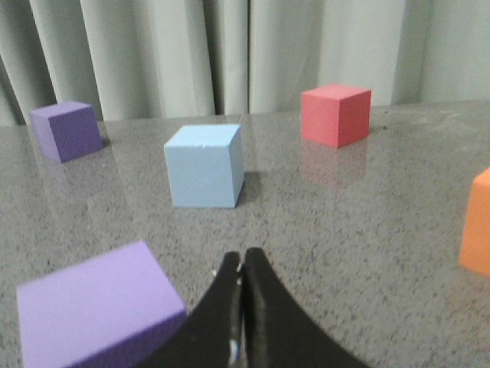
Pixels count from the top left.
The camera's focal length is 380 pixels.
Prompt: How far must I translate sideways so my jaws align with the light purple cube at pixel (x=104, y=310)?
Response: 6.1 cm to the left.

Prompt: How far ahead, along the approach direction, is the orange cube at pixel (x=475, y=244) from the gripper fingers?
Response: 11.5 cm.

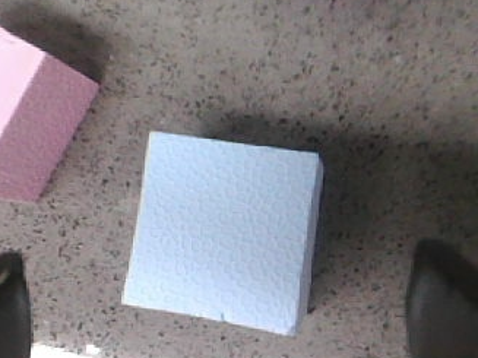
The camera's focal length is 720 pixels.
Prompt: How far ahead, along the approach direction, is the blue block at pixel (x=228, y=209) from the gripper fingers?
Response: 11.3 cm.

